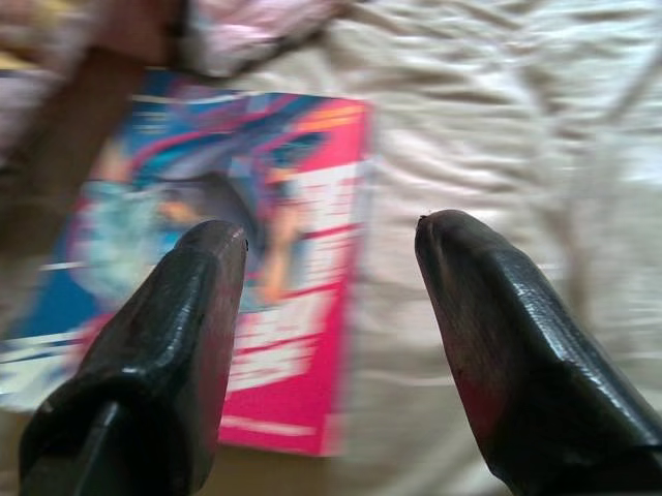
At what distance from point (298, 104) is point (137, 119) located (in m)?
0.100

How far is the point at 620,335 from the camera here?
186mm

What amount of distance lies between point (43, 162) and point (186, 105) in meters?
0.093

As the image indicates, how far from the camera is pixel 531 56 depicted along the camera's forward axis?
0.303 m

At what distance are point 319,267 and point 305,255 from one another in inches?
0.39

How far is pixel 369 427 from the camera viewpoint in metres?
0.174

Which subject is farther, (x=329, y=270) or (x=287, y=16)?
(x=287, y=16)

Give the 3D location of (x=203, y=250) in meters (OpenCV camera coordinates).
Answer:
(-0.023, 0.001, 0.077)

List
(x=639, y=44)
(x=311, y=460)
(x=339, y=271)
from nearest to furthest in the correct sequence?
(x=311, y=460) → (x=339, y=271) → (x=639, y=44)

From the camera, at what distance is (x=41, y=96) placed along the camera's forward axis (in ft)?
0.641

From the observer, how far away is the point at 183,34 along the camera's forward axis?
266mm

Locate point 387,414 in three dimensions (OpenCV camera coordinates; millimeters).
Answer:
(27, 73, 176)

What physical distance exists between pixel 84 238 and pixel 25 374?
68mm

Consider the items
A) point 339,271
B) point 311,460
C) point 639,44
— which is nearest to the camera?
point 311,460

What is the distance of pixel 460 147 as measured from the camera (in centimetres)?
25.6

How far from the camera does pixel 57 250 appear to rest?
0.207 meters

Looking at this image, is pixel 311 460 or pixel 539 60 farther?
pixel 539 60

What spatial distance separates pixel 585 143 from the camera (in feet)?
0.827

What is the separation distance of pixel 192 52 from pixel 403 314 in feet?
0.726

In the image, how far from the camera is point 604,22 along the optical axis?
0.316 m

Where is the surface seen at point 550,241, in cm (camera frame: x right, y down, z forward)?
(12.0, -0.2, 21.5)

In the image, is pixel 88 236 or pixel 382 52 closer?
pixel 88 236

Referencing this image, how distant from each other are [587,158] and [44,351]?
0.306m
